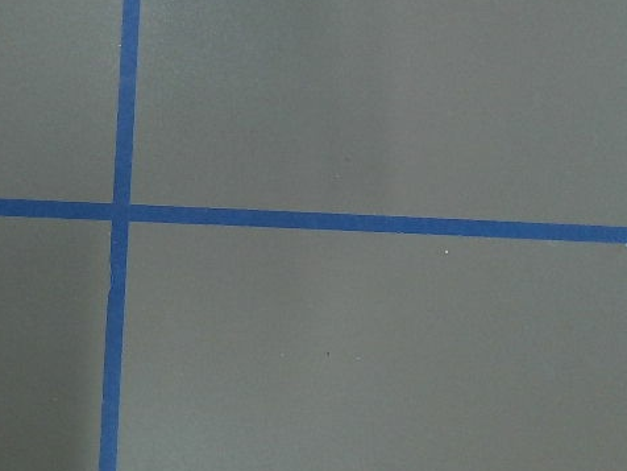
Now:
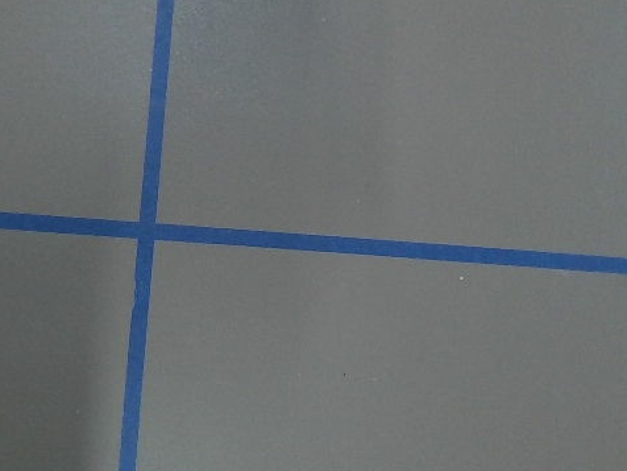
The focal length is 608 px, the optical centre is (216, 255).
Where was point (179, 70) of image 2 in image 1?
[150, 45]
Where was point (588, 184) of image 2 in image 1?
[577, 150]
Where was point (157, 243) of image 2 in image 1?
[132, 224]
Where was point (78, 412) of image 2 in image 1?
[56, 399]
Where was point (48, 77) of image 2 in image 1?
[14, 56]
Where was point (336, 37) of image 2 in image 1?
[312, 6]
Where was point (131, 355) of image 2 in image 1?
[108, 340]
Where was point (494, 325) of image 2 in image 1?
[483, 299]
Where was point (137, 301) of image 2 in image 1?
[113, 285]
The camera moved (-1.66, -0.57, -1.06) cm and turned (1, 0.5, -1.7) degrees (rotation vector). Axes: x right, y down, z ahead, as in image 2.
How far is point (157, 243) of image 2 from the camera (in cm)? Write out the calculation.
In image 1: (132, 224)
Lens distortion: small
With the camera's turn undone = (132, 224) rotated by (-1, -0.5, 1.7) degrees = (127, 232)
Disparity in x = 127 - 157 = -30 px
Pixels from centre = 127 - 216 = -89 px
Depth = (focal length * move right - pixels from centre * move ahead) / disparity = (608 * (-1.66) - (-89) * (-1.06)) / (-30) = (-1009.28 - 94.34) / (-30) = -1103.62 / (-30) = 36.8 cm
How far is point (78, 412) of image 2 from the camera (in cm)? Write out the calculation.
In image 1: (56, 399)
Lens distortion: small
With the camera's turn undone = (56, 399) rotated by (-1, -0.5, 1.7) degrees = (45, 406)
Disparity in x = 45 - 78 = -33 px
Pixels from centre = 45 - 216 = -171 px
Depth = (focal length * move right - pixels from centre * move ahead) / disparity = (608 * (-1.66) - (-171) * (-1.06)) / (-33) = (-1009.28 - 181.26) / (-33) = -1190.54 / (-33) = 36.1 cm
